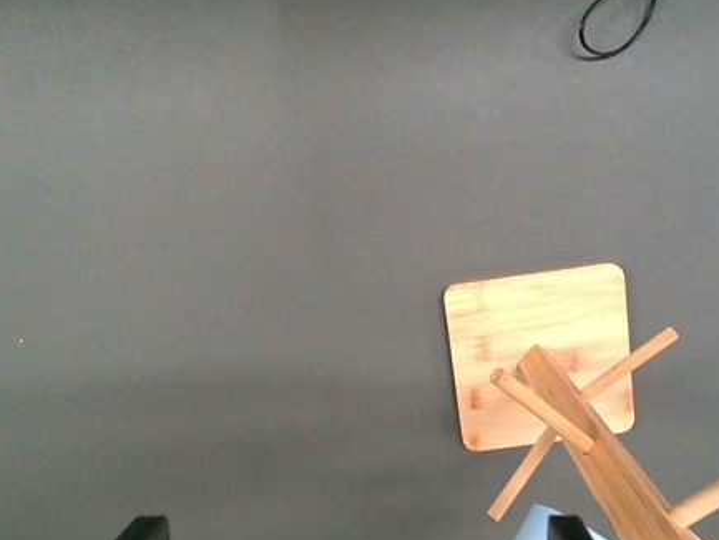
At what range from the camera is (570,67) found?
21.74 inches

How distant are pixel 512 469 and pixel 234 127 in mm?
408

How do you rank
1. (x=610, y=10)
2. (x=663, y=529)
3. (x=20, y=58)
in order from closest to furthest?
1. (x=663, y=529)
2. (x=610, y=10)
3. (x=20, y=58)

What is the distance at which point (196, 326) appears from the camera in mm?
603

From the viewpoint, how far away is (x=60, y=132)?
1.925ft

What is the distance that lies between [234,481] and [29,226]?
0.305 m

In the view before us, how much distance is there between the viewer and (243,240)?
58.9 centimetres

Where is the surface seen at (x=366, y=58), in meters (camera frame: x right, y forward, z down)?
(0.006, 0.562, -0.180)

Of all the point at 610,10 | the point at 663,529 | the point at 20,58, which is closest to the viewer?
the point at 663,529

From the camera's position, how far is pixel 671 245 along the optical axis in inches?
22.30

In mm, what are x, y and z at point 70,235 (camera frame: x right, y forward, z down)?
(-263, 599, -31)

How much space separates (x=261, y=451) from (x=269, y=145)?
28.8 cm

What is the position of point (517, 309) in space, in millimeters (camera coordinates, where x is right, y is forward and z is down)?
(142, 571, 36)

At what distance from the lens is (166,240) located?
59.4 cm

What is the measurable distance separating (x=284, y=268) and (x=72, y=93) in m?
0.239

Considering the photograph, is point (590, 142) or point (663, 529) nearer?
point (663, 529)

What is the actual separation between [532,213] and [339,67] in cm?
21.1

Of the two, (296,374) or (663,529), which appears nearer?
(663,529)

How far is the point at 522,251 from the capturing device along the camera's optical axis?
575mm

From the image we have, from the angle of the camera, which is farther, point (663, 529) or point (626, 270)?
point (626, 270)

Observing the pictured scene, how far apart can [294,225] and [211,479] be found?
10.36 inches

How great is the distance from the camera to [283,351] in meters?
0.602

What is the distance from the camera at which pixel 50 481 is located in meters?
0.635
